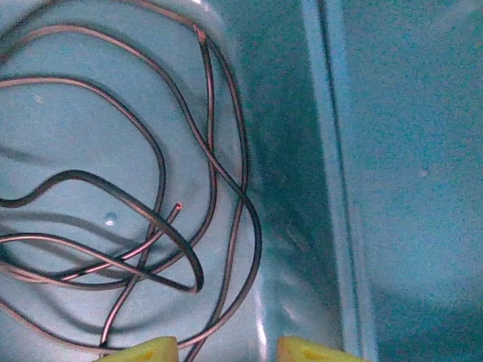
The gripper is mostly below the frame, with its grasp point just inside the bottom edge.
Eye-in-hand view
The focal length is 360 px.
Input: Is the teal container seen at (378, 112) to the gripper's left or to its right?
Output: right
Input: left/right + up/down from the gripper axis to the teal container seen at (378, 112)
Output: 82 mm right, then 40 mm up
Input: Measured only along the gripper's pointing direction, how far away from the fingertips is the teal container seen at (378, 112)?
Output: around 129 mm
